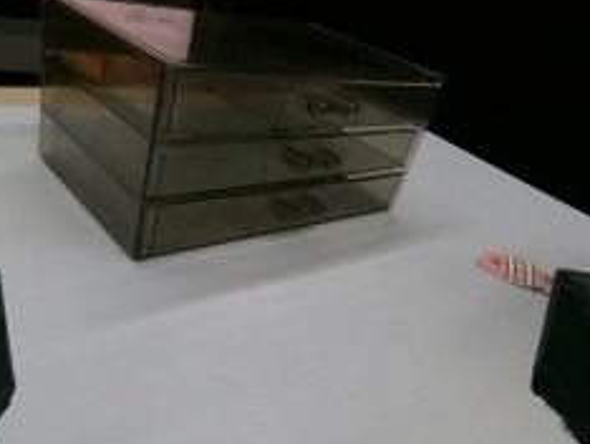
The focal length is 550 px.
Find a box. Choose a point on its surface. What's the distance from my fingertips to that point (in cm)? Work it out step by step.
Where the fingertips would meet: pixel (286, 295), depth ~ 11.2 cm
Box: pixel (235, 124), depth ~ 28.7 cm
Ahead = object depth - fingertip depth = 28.7 - 11.2 = 17.5 cm
Right of the fingertips ~ -1.1 cm
Down from the fingertips ~ -8.6 cm
Straight-line distance = sqrt(ahead**2 + right**2 + down**2) = sqrt(17.5**2 + (-1.1)**2 + (-8.6)**2) = 19.5 cm
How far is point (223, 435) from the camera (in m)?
0.217
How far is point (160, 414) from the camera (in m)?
0.217
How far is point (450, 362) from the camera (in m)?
0.294
